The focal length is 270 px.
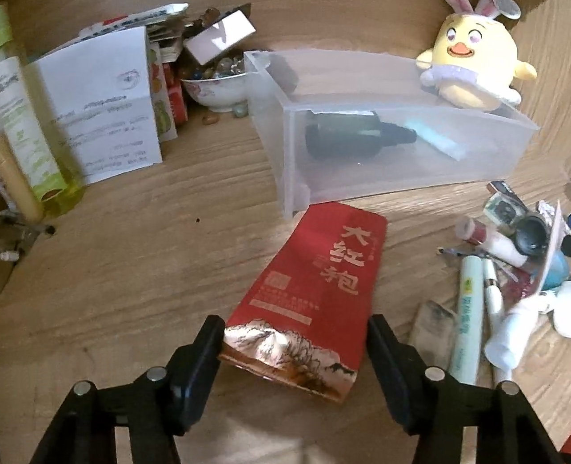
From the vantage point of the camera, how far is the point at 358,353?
0.10 meters

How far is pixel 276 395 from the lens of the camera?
109mm

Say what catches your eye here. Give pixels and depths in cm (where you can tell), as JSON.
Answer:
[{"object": "red tea packet", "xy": [318, 292], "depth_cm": 12.1}, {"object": "clear plastic bin", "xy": [385, 159]}, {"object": "table", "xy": [127, 274], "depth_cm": 15.3}]

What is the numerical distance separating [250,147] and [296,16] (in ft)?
0.76

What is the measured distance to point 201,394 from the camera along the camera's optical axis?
75 millimetres

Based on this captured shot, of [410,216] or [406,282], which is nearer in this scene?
[406,282]

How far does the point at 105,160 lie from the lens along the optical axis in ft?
0.71

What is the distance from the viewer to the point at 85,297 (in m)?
0.14

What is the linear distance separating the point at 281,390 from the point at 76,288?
0.15 meters

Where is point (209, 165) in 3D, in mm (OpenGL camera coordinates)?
(-66, 59, -227)

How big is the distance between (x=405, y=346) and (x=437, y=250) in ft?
0.33

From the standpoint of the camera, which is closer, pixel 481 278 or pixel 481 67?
pixel 481 278

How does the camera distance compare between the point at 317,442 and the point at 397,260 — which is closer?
the point at 317,442

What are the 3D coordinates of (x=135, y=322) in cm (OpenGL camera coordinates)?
(-8.6, -5.0, -13.2)

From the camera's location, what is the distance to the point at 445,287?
144mm

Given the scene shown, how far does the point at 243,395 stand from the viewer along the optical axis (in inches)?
4.27

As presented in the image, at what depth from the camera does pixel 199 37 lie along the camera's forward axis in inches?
8.91

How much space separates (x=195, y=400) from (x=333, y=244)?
11.1cm
